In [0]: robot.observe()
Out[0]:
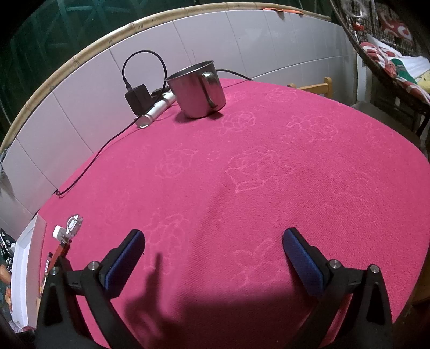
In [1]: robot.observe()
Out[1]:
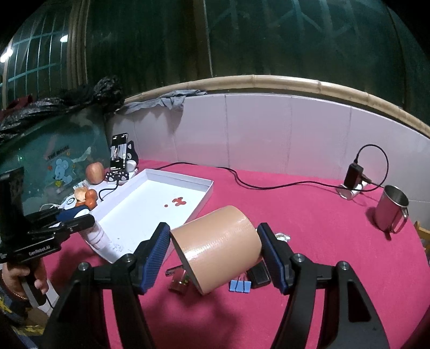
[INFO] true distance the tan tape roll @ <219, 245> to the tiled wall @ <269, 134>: 44.1 centimetres.
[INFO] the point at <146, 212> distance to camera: 39.4 centimetres.
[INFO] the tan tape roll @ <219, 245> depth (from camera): 8.7 centimetres.
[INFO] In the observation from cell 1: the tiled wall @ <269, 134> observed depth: 45.8 centimetres.
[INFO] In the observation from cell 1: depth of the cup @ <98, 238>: 18.6 centimetres.
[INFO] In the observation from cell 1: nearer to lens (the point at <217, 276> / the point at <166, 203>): The point at <217, 276>.
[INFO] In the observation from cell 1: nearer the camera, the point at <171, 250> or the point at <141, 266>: The point at <141, 266>.
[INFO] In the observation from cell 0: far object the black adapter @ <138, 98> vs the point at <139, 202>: The black adapter @ <138, 98>.
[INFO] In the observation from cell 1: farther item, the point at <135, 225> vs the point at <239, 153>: The point at <239, 153>.
